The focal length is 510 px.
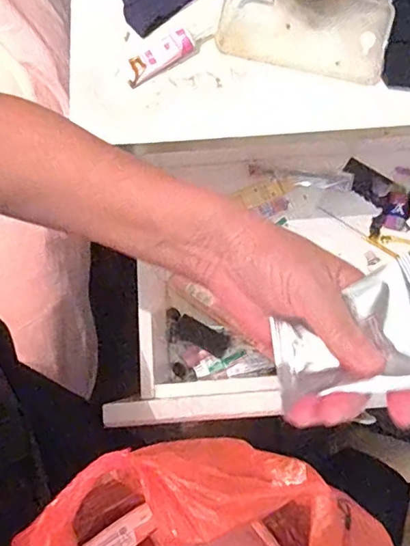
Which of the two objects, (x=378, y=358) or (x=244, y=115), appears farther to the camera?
(x=244, y=115)

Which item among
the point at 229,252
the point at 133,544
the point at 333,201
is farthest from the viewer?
the point at 333,201

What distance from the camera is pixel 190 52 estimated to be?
51.0 cm

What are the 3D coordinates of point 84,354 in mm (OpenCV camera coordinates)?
(-155, 103, 678)

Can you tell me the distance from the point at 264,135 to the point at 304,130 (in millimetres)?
40

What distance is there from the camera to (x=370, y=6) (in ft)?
1.595

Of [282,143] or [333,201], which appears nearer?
[282,143]

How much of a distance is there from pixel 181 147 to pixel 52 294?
244 millimetres

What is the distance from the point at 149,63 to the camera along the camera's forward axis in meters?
0.505

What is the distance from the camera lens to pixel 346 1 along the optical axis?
49.0 cm

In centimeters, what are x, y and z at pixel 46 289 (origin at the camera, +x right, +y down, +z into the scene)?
(-18.6, 1.8, 61.6)

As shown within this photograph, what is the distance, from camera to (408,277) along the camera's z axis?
0.266 metres

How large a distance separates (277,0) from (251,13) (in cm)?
3.0

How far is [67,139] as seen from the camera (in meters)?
0.338

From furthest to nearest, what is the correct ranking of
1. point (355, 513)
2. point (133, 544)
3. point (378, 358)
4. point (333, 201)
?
point (333, 201) > point (133, 544) > point (355, 513) > point (378, 358)

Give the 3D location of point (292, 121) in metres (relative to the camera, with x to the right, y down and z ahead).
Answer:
(0.087, -0.150, 0.495)

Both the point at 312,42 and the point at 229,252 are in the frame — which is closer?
the point at 229,252

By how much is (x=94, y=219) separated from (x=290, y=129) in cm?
24.6

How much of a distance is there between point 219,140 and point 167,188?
20.1cm

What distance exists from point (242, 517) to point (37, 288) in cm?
41.5

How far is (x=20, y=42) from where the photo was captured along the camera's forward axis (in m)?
0.620

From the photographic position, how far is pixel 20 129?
34.0cm

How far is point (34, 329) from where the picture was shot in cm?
60.1
